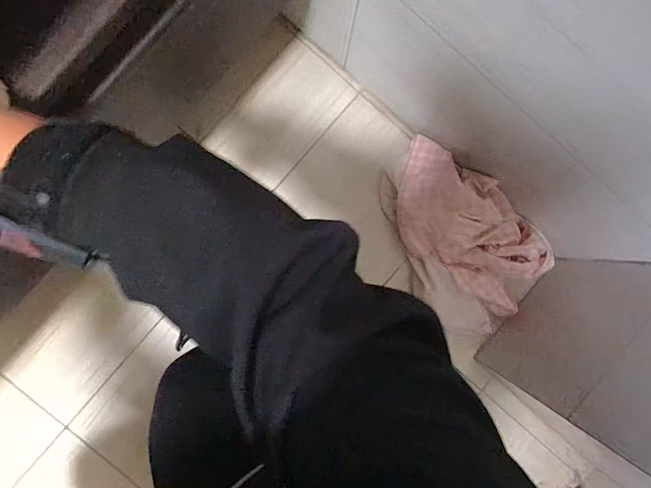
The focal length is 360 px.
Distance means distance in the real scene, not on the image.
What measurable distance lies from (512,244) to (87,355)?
0.86 meters

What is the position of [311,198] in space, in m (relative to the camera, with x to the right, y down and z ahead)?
(-0.029, -0.094, 0.749)

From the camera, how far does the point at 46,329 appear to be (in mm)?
729

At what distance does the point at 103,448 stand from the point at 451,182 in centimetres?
86.3

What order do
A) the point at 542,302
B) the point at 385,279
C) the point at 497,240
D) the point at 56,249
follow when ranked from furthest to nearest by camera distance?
the point at 542,302 > the point at 385,279 > the point at 497,240 > the point at 56,249

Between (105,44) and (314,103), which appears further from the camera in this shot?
(314,103)

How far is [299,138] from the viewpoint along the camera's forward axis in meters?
0.75

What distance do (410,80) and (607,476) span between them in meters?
0.86

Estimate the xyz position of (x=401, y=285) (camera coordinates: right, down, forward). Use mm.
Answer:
(154, 84, 744)

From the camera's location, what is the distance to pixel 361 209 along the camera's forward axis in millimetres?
742

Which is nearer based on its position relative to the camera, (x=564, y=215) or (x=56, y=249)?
(x=56, y=249)

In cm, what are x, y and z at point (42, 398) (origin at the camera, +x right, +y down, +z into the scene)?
(-56.4, 30.7, 72.7)

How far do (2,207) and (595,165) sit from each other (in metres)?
0.91

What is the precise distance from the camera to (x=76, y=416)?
730mm

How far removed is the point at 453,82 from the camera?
676mm

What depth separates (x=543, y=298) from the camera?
821mm

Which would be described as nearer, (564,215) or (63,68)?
(63,68)

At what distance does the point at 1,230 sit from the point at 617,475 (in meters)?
0.98

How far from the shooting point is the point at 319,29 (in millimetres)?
747

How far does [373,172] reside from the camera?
2.437 feet

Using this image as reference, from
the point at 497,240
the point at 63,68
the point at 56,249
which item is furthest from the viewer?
the point at 497,240

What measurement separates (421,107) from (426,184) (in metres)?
0.17

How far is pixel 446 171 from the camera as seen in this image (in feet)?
2.19
